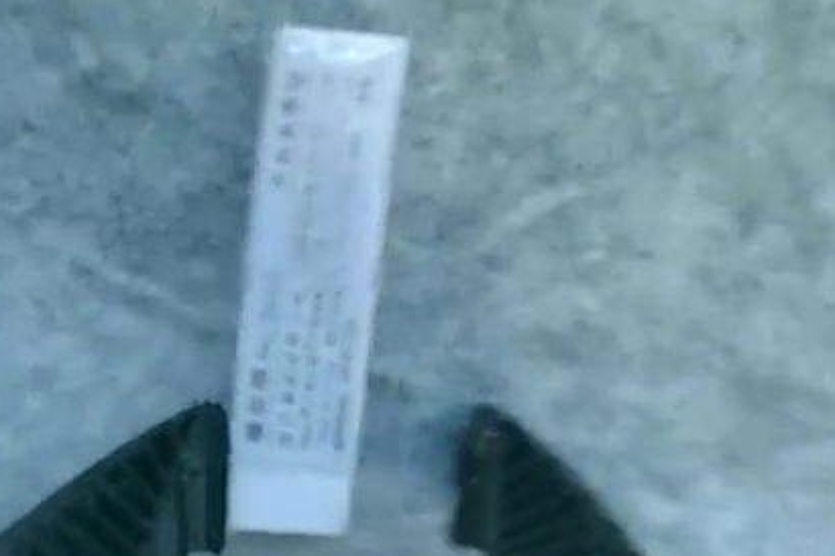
Compute the depth of the eraser in camera coordinates. (Unit: mm) Answer in a sentence.
I'd say 122 mm.
How long is the eraser in actual size? (Unit: mm) Answer in a sentence.
I'd put the eraser at 68 mm.
How far should the jaws open to grab the eraser? (Unit: mm) Answer in a sentence.
It's about 18 mm across.
